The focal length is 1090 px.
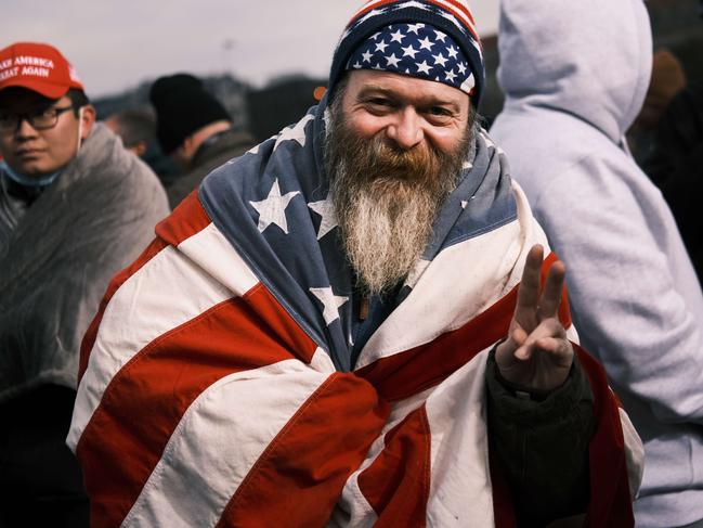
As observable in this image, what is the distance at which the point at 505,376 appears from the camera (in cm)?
223

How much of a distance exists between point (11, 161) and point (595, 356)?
225 centimetres

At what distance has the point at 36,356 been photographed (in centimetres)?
360

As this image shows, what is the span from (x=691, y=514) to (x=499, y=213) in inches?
42.6

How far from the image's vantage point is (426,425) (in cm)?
234

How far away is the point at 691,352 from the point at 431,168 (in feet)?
3.17

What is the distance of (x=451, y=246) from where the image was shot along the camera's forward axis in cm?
250

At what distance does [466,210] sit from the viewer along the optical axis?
2537 millimetres

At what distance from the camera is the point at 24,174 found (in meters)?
4.05

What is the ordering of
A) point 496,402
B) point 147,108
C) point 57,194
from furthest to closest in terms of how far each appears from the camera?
point 147,108 > point 57,194 > point 496,402

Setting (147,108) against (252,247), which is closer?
(252,247)

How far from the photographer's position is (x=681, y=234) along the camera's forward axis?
13.8ft

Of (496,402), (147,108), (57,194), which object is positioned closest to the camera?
(496,402)

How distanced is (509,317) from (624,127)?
3.96ft

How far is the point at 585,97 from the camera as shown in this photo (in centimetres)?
324

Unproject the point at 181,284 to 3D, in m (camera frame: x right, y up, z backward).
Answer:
(-0.40, -0.05, -2.53)

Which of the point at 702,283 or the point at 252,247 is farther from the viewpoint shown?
the point at 702,283

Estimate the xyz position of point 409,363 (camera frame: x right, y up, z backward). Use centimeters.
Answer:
(13, -22, -243)

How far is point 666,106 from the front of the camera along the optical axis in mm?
5504

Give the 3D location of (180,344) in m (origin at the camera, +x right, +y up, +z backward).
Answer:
(-0.39, -0.18, -2.44)

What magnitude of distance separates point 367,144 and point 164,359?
682mm

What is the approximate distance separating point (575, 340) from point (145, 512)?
1.05 metres

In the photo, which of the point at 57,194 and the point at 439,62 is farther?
the point at 57,194
